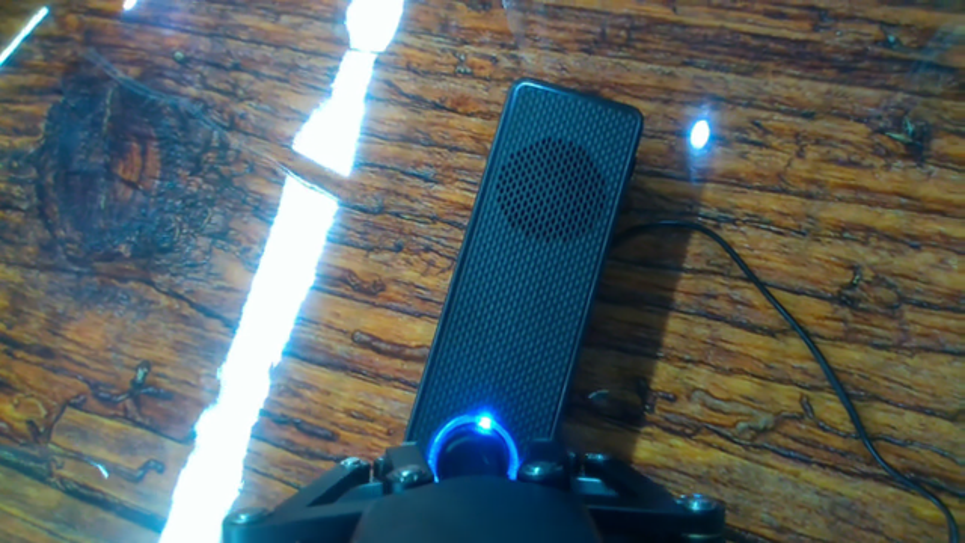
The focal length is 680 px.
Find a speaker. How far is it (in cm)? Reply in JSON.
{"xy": [504, 352], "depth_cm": 27.2}
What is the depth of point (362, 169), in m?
0.36
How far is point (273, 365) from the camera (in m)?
0.35
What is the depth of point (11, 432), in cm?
36.5
